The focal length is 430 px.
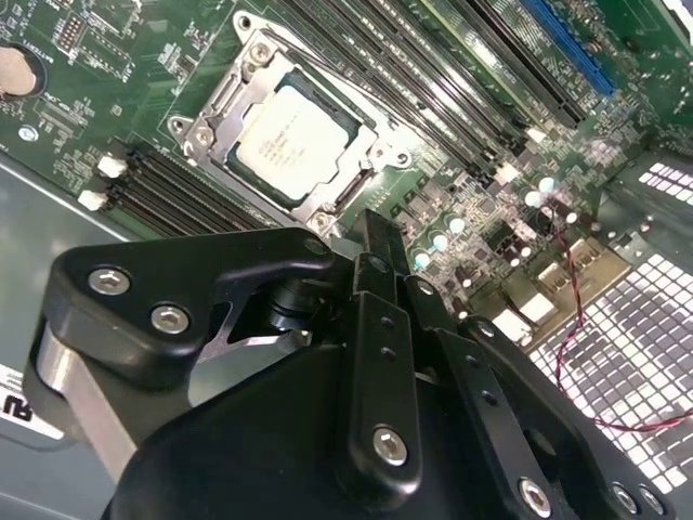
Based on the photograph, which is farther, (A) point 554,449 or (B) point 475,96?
(B) point 475,96

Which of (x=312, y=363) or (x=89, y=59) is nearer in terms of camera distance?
(x=312, y=363)

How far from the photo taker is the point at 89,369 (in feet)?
0.22

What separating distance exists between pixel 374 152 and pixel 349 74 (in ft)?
0.12

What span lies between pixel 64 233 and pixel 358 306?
0.18 metres

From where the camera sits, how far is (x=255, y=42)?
0.611ft

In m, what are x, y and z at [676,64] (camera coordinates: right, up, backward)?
(0.114, 0.067, -0.146)

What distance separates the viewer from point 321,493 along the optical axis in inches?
2.31

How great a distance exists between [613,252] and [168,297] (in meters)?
0.23

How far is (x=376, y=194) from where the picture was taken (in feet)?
0.74

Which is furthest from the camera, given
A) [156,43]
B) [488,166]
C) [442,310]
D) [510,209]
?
[510,209]

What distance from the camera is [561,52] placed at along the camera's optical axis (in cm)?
19.9

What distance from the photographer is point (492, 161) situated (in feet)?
0.69

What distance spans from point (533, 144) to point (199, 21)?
0.16 meters

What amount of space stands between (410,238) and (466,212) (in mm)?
33

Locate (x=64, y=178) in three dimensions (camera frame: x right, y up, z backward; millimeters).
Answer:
(-141, 40, -214)

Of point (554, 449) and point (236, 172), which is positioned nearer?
point (554, 449)

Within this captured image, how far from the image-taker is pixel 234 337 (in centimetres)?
10.4

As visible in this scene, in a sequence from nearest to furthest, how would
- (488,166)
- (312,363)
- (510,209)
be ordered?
(312,363)
(488,166)
(510,209)

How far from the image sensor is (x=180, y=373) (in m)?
0.07

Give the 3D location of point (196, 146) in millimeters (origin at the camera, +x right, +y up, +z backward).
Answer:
(-72, 54, -208)

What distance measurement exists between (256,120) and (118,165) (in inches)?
2.62

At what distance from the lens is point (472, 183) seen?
0.23 m
